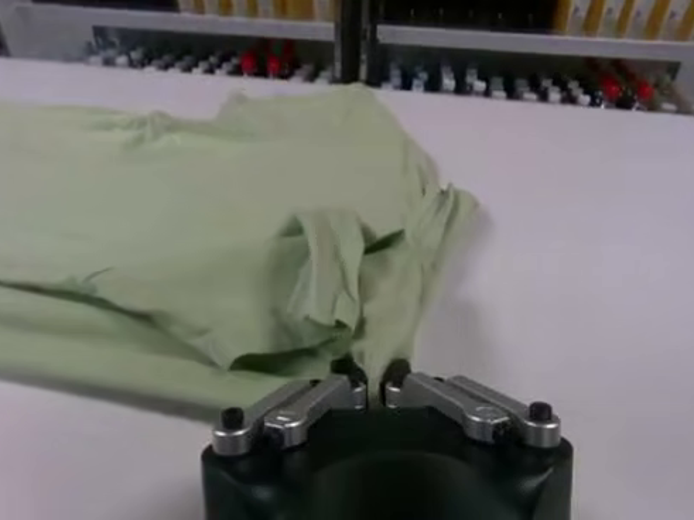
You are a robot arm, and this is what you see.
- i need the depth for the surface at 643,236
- Roughly 353 mm.
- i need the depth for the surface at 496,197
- Roughly 393 mm.
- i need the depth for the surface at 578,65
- Roughly 1352 mm.
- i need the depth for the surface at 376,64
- Roughly 1245 mm.
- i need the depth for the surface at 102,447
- Roughly 215 mm.
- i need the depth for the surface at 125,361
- Roughly 246 mm.
